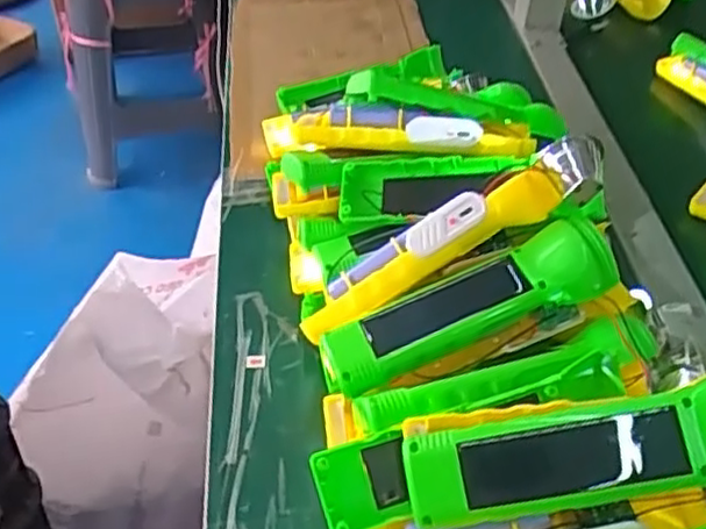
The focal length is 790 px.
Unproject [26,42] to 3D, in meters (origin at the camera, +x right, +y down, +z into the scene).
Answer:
(-0.995, -0.676, 2.397)

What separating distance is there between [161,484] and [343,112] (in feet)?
2.131

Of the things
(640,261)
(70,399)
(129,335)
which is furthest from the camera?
(70,399)

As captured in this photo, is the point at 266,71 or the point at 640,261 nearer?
the point at 640,261

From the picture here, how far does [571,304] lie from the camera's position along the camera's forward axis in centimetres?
43.0

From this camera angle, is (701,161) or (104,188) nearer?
(701,161)

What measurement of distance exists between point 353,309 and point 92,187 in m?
1.621

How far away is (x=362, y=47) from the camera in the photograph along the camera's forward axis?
2.636 ft

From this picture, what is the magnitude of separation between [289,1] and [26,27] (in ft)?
6.034

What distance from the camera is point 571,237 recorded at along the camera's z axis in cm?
43.2

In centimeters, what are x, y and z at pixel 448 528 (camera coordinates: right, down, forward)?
(4.1, 11.4, 34.0)

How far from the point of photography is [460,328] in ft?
1.381

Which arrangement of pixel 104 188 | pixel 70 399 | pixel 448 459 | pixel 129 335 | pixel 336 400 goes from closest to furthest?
1. pixel 448 459
2. pixel 336 400
3. pixel 129 335
4. pixel 70 399
5. pixel 104 188

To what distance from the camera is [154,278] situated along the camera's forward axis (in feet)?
2.847

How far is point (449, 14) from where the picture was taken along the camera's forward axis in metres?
0.794

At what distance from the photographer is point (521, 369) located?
0.409m

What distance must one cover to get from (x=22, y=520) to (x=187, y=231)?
1173 mm

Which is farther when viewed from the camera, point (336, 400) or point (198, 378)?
point (198, 378)

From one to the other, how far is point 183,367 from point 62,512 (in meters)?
0.334

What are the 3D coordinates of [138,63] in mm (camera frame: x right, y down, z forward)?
(-594, -559, 2187)

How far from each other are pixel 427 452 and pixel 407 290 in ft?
0.410

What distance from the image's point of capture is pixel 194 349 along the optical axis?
766 mm

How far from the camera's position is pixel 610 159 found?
24.24 inches
